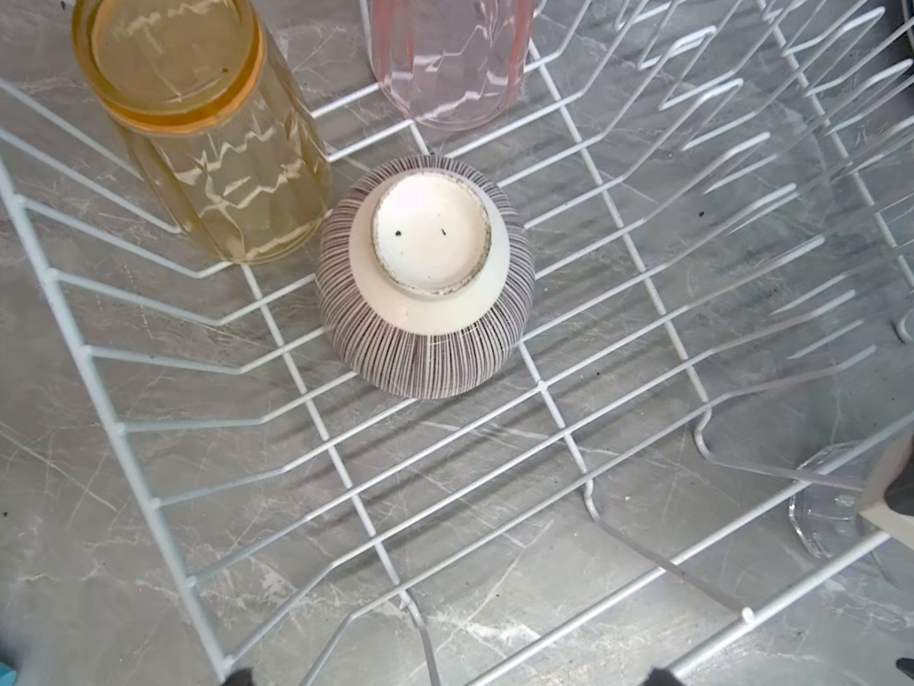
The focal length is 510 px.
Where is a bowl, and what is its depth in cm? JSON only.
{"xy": [426, 263], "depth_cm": 21.1}
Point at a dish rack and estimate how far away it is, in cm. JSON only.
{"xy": [732, 137], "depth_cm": 31.7}
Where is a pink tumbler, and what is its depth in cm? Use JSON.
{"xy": [451, 18], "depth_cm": 21.5}
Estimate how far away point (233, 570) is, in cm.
26.8
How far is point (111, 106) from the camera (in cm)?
17.3
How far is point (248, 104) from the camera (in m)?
0.18
